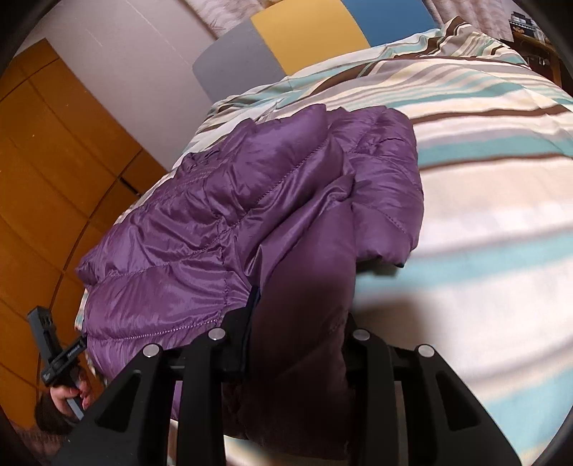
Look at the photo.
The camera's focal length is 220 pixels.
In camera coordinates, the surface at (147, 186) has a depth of 58.1 inches.
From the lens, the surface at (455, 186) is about 4.5 inches away.
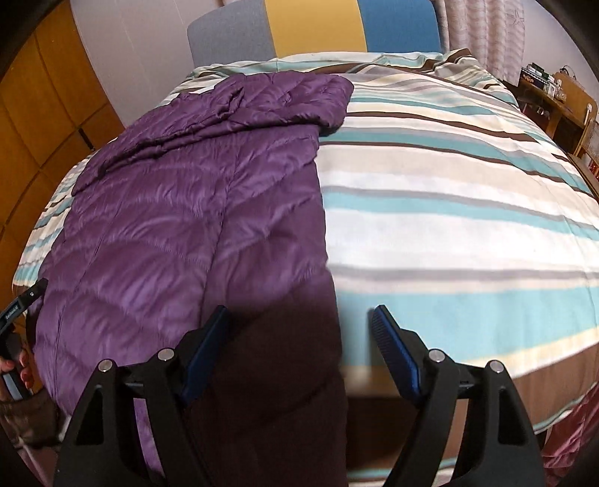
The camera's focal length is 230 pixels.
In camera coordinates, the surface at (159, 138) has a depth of 9.4 inches.
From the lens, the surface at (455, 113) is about 9.8 inches away.
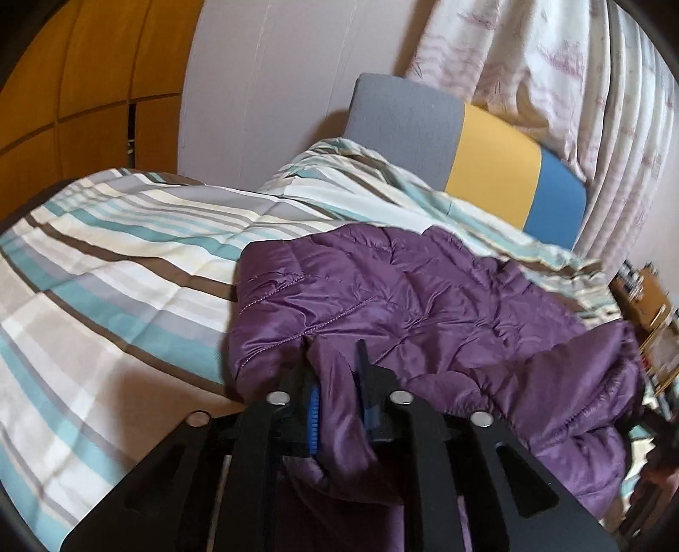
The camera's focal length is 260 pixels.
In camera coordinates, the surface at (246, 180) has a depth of 49.3 inches.
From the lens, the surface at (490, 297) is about 10.7 inches away.
